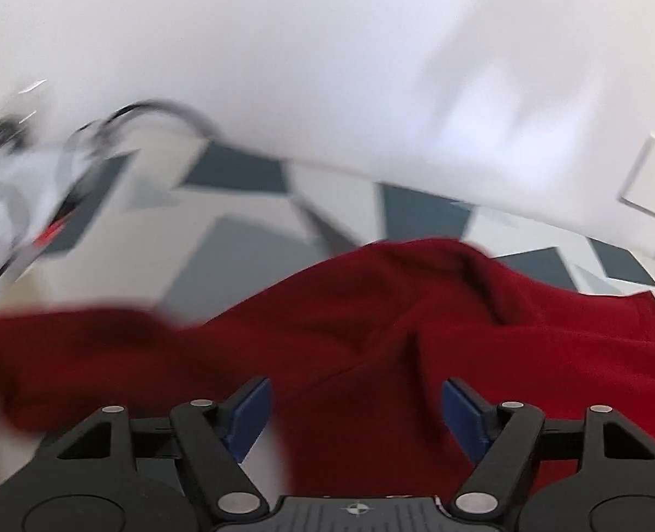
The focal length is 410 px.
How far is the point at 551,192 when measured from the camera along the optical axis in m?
0.402

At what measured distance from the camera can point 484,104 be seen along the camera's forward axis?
1.174 ft

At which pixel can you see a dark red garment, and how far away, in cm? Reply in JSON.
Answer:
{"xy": [408, 343], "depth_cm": 24.1}

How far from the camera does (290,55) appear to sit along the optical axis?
0.353 metres

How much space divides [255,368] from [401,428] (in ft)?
0.274

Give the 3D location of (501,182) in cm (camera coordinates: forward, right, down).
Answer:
(40.6, 18.5, -9.2)

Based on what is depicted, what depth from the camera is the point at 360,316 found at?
247 millimetres

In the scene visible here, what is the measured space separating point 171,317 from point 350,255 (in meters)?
0.128

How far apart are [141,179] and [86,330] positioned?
18.8 cm

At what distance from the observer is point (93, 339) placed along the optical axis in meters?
0.206

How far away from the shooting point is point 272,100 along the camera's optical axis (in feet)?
1.258

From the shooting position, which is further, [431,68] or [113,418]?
[431,68]

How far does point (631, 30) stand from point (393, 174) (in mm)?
309

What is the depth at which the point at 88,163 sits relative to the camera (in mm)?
364

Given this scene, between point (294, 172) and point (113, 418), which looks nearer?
point (113, 418)

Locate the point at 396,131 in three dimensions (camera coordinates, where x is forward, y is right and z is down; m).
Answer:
(0.389, 0.067, -0.135)

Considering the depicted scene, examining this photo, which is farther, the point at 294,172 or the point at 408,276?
the point at 294,172

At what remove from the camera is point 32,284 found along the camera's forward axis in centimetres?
24.1
